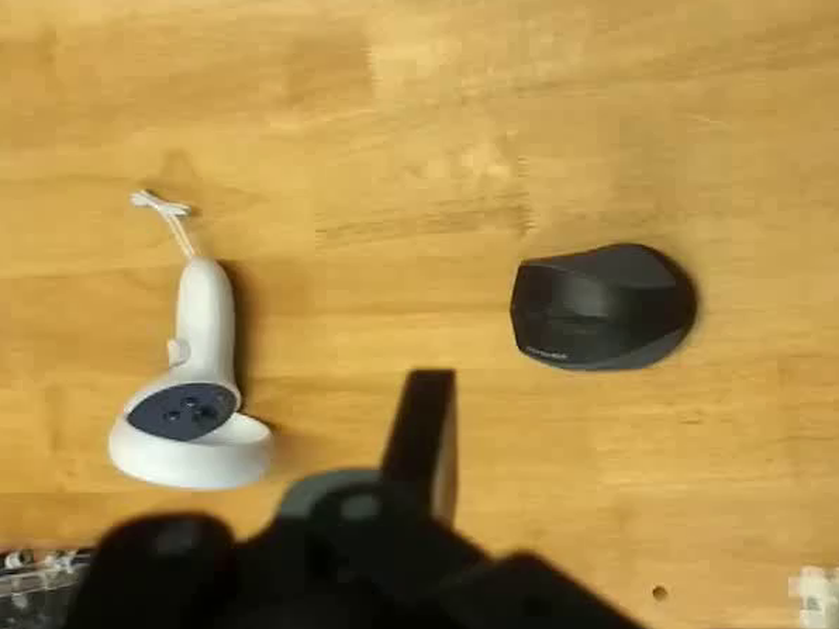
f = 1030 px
1. Would the black mouse at pixel column 607, row 299 go between two walls 5 centimeters apart? (Y/N)
N.
2. How far away from the viewer does the black mouse at pixel column 607, row 299 sit?
Approx. 55.3 centimeters.
3. How long is the black mouse at pixel column 607, row 299 in reality?
Approx. 10.2 centimeters.
